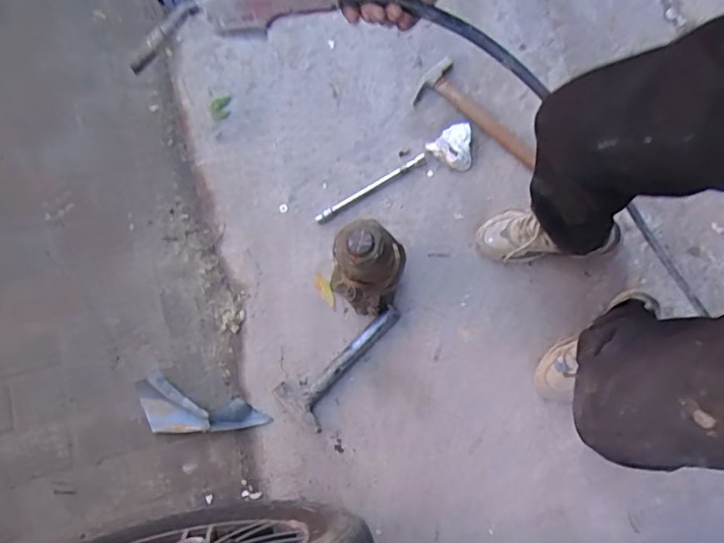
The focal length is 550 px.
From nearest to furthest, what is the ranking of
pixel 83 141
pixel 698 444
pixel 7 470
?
pixel 698 444 → pixel 7 470 → pixel 83 141

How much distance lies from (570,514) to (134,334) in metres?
0.916

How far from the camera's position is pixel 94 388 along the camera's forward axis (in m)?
1.096

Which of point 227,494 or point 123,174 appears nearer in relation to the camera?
point 227,494

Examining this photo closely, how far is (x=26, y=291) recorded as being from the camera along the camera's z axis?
1.107 metres

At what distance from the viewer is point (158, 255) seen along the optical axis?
3.822 feet

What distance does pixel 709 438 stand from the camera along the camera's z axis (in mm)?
514

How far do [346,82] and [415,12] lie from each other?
644 mm

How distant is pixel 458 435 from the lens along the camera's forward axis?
1063mm

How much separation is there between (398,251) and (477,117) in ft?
1.226

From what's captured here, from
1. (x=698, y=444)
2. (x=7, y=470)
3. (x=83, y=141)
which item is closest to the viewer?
(x=698, y=444)

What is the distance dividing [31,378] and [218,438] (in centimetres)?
38.4

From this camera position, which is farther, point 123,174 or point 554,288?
point 123,174

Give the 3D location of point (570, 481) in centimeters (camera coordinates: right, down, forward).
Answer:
(39.3, 39.6, 103.0)

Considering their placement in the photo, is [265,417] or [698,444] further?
[265,417]

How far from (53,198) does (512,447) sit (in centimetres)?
107.6

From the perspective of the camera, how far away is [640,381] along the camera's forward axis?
548 millimetres

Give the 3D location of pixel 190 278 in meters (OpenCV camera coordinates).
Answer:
(-0.363, 0.015, 1.167)

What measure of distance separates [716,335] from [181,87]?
117.0cm

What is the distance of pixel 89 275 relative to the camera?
44.31 inches

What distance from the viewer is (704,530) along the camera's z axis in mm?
987

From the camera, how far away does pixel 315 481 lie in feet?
3.519

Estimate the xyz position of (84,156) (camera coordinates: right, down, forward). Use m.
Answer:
(-0.607, -0.252, 1.205)
